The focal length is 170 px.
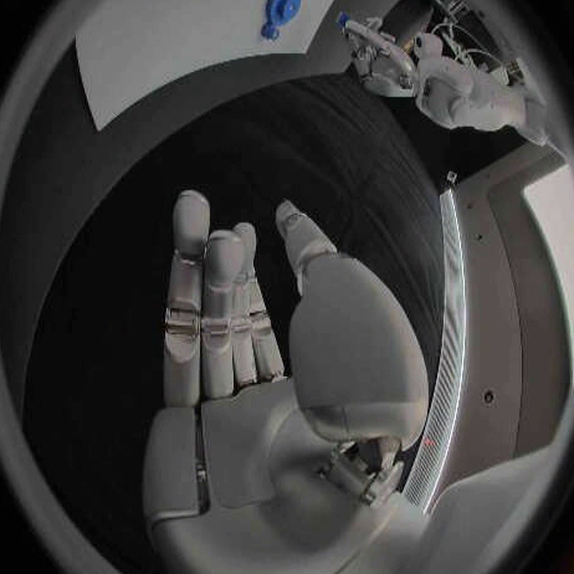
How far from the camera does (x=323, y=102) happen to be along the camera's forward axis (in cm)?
92.1

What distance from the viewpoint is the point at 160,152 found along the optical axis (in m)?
0.164

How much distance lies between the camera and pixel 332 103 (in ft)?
3.153

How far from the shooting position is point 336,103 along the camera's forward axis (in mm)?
984
